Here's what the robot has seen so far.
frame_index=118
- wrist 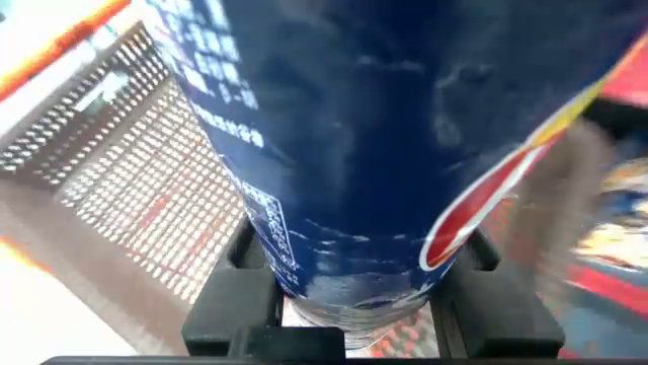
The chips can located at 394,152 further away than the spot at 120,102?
no
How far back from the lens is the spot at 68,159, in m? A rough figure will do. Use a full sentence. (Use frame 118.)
The range from the camera to the spot at 68,159 is 0.41 meters.
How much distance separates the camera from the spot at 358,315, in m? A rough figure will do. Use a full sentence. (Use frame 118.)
The image puts the spot at 358,315 at a depth of 0.09 meters.
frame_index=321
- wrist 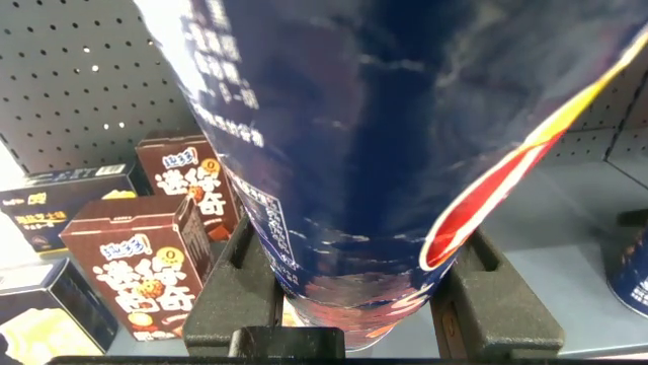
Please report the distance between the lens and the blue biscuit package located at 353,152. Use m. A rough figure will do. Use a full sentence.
The z-distance from the camera to the blue biscuit package located at 353,152 is 0.04 meters.
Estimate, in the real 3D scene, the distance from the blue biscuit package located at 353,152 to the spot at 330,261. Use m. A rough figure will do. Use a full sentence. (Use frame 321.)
The vector from the blue biscuit package located at 353,152 to the spot at 330,261 has a length of 0.03 meters.
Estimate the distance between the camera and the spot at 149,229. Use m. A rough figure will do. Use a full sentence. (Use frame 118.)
The camera's distance to the spot at 149,229 comes out to 0.38 meters.
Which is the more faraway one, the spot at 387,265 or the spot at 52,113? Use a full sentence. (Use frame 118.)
Of the two, the spot at 387,265 and the spot at 52,113, the farther is the spot at 52,113.
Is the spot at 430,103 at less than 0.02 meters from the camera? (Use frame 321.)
no
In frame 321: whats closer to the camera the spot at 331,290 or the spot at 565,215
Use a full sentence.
Looking at the spot at 331,290 and the spot at 565,215, what sits nearer the lens is the spot at 331,290.
